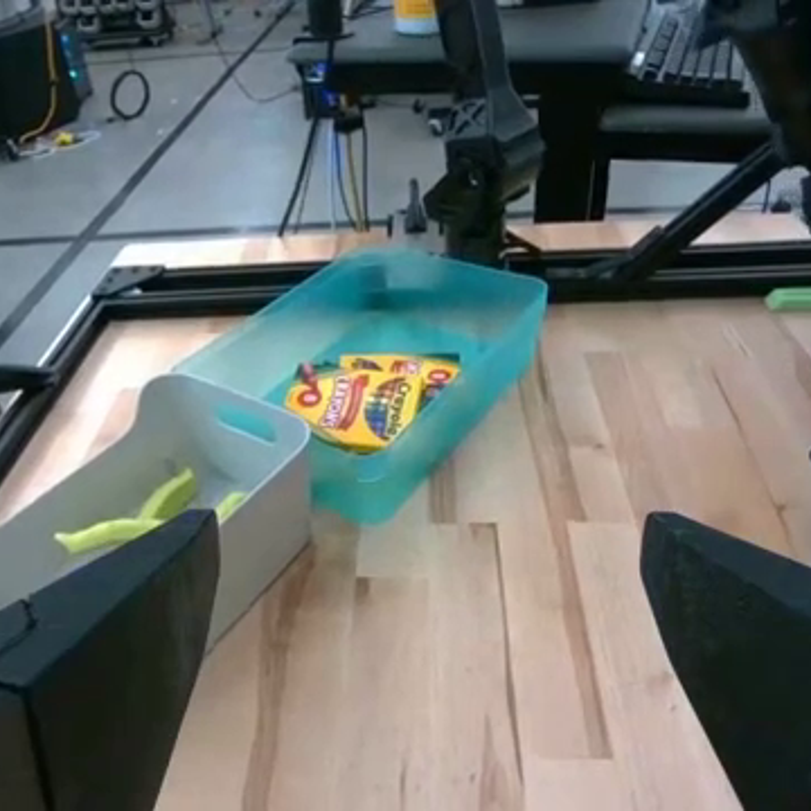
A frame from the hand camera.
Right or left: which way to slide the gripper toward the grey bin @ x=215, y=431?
For the grey bin, it's left.
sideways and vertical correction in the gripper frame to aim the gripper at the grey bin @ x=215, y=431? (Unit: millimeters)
Move 114 mm to the left and 127 mm down.
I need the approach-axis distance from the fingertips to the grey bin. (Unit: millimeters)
I'd say 368 mm.
